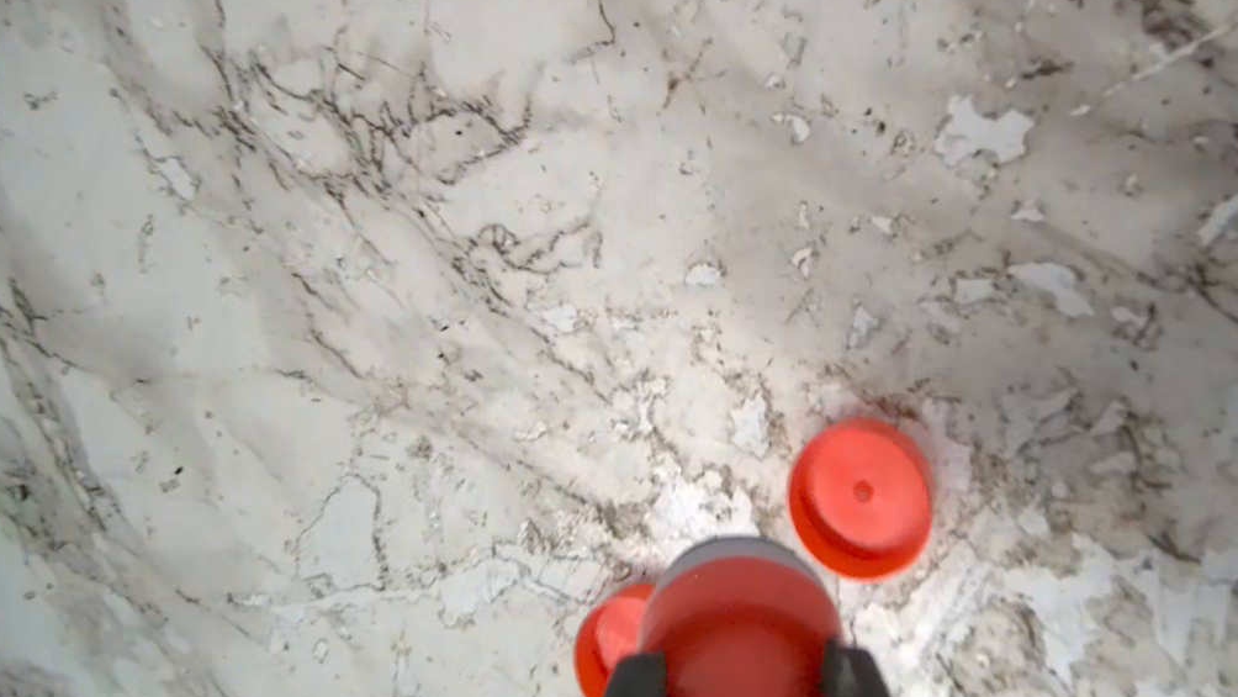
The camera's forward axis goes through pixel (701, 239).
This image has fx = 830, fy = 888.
quick one: x, y, z of the rounded red cylindrical stamp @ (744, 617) from the camera in millimeters? axes x right, y down, z forward.
=> (3, 39, 91)
